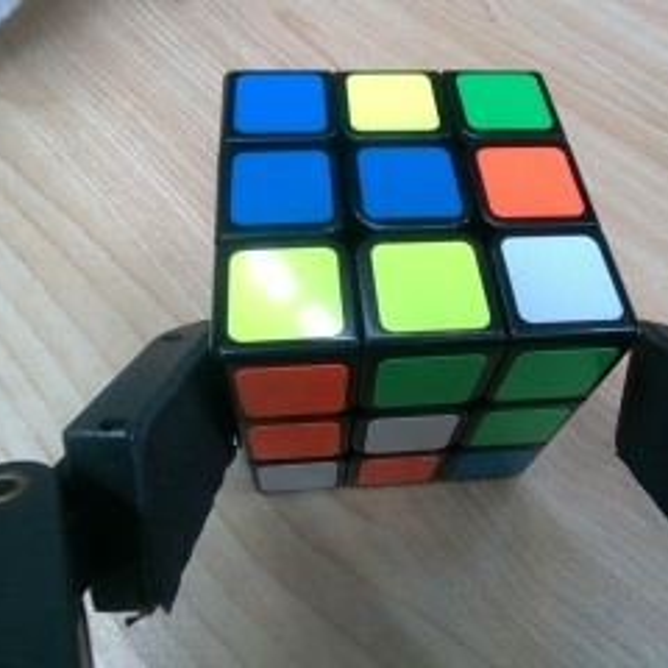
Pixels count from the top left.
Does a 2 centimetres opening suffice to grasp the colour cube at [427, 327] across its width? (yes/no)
no

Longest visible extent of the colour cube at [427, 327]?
7.1 centimetres

